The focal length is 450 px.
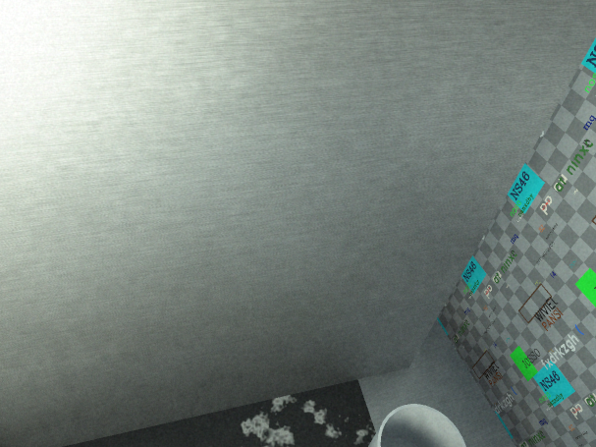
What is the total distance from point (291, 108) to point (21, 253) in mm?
191

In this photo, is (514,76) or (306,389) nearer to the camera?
(514,76)

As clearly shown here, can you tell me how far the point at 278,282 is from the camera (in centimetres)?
37.5

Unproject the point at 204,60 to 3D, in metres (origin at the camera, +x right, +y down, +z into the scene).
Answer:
(-0.045, -0.079, 0.217)

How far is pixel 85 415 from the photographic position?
0.470 metres

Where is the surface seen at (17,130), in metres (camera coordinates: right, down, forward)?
(-0.137, -0.046, 0.220)

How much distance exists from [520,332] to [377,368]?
182 mm

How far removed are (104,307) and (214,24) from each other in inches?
9.20

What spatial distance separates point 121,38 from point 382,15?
124 millimetres

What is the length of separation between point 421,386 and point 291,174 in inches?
16.65

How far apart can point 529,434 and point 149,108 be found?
2.011ft

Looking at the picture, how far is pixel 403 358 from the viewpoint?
22.55 inches

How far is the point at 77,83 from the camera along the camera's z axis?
21.0 centimetres

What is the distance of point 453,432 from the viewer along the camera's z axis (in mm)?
456

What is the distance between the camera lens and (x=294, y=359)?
1.621 ft

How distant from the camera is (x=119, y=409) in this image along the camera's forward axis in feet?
1.572

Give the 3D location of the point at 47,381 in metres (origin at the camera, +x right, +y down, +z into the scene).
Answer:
(-0.224, 0.142, 0.401)

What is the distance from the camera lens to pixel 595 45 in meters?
0.389

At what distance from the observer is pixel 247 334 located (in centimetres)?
42.8
